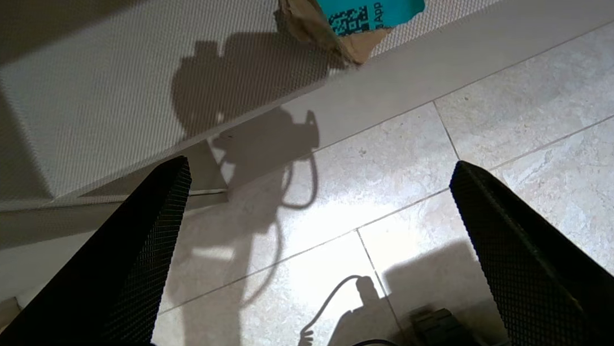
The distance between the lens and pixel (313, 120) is 0.581 m.
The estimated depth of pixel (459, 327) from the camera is 0.510 m.
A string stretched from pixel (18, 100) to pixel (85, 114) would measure 0.033 m.
